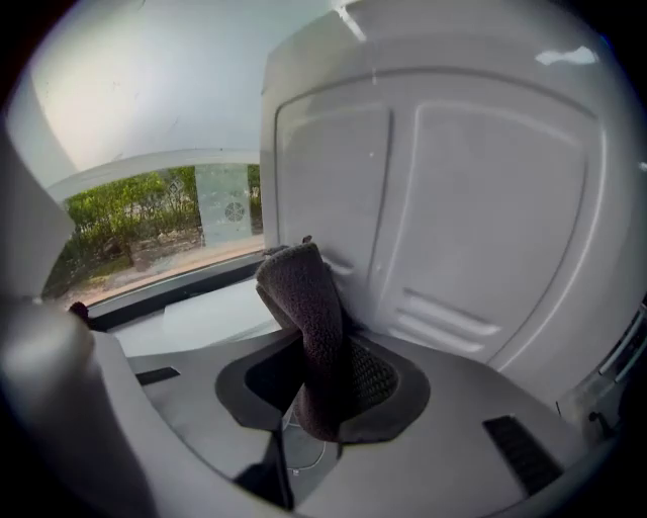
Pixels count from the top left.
- The dark cloth near (309,303) — depth? Give it in cm.
= 9.0
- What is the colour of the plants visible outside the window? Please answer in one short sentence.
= The plants are green.
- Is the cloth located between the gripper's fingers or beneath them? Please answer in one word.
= Between
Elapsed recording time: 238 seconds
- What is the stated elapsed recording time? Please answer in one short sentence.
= The elapsed recording time is 238 seconds.
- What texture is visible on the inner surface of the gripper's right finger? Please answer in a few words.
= A small, grid-like texture
